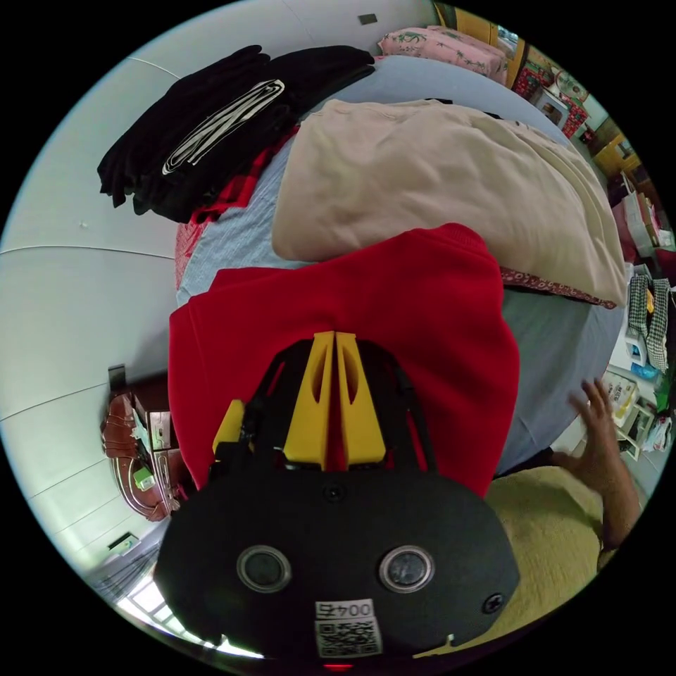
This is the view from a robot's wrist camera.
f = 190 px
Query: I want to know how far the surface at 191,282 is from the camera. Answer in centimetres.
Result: 40.7 cm.
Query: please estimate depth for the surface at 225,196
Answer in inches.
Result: 12.2 in.
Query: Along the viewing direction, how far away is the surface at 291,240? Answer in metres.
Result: 0.197 m.
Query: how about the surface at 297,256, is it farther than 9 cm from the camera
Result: Yes.
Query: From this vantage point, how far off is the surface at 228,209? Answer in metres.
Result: 0.352 m.
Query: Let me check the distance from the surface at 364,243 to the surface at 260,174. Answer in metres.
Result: 0.362 m.
